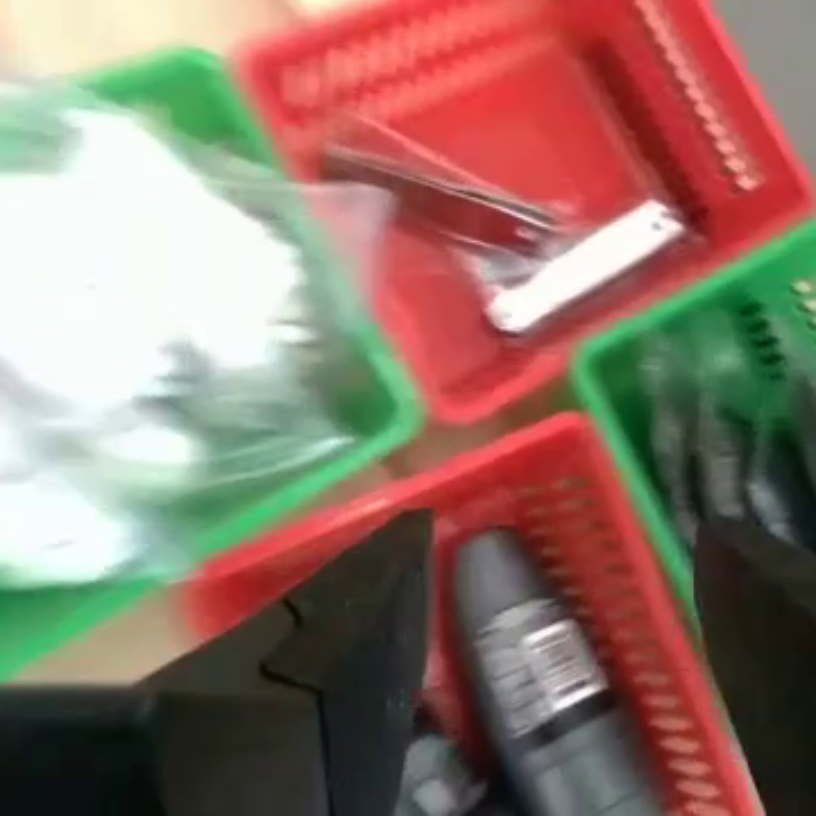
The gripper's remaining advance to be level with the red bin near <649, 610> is 3.1 inches.
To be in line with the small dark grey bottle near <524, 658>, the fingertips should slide 0.1 inches left.
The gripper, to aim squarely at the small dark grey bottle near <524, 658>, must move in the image down.
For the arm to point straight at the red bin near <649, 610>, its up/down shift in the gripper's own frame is 2.7 inches down.
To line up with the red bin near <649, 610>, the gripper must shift right.
